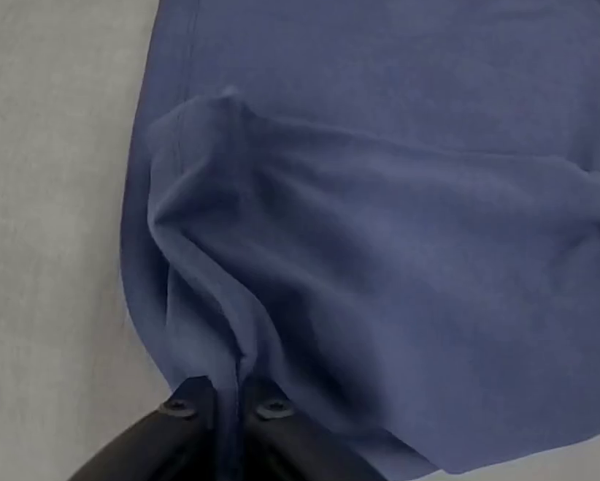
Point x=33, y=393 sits 11.0 centimeters from the camera.
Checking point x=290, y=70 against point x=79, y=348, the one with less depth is point x=79, y=348.
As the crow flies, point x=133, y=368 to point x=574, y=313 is 17.3 centimeters.
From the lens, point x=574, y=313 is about 15.3 centimeters away.
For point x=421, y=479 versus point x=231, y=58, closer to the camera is point x=421, y=479.
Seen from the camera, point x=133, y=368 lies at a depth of 12.1 centimeters.
